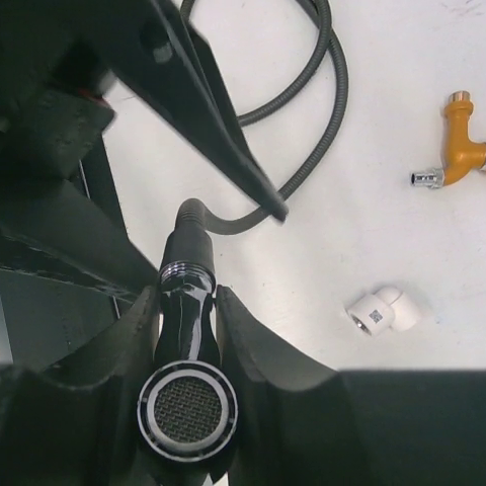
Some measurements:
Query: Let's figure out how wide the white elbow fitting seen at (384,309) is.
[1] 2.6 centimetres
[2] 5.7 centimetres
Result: 2
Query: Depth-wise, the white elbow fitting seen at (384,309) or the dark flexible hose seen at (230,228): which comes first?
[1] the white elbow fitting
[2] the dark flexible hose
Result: 1
